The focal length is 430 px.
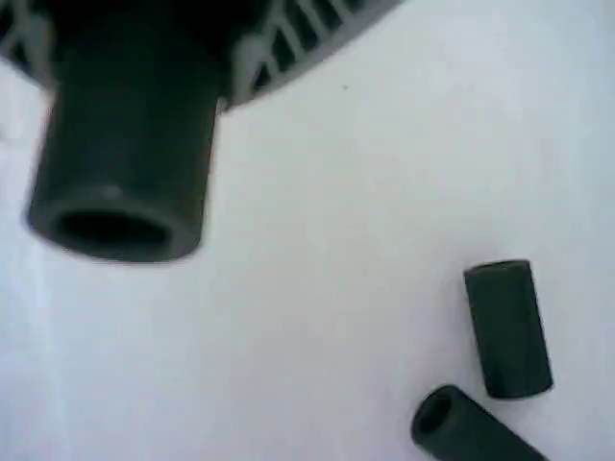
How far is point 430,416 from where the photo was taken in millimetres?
225

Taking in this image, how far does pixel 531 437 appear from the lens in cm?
22.1

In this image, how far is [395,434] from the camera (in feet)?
0.775

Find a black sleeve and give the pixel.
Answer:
[120,163]

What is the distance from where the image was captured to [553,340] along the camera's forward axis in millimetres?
216

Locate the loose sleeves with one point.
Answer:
(508, 327)

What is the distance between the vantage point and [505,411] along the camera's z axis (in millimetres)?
223

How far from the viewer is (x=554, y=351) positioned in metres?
0.217

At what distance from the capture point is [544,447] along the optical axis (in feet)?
0.720
